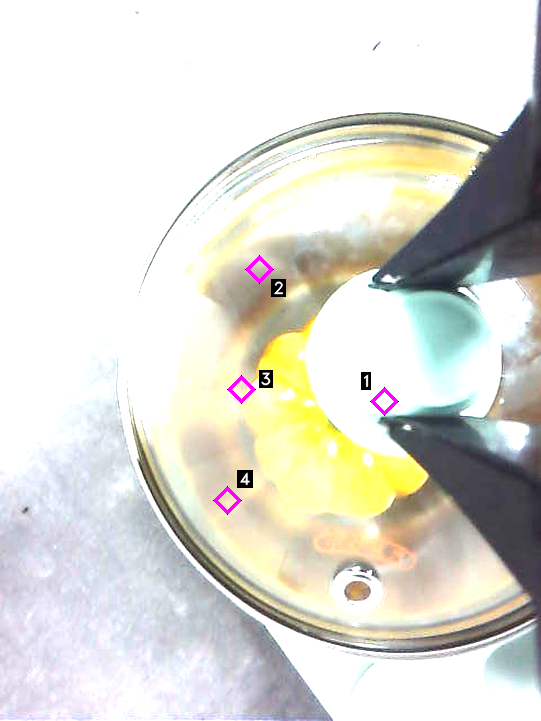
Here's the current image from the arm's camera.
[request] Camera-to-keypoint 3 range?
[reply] approximately 17.1 cm
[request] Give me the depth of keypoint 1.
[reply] approximately 10.2 cm
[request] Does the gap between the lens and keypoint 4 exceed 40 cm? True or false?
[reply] false
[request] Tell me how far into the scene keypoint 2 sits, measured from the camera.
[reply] approximately 16.9 cm
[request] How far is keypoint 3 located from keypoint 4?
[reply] approximately 3.6 cm
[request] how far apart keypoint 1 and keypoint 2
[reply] approximately 8.1 cm
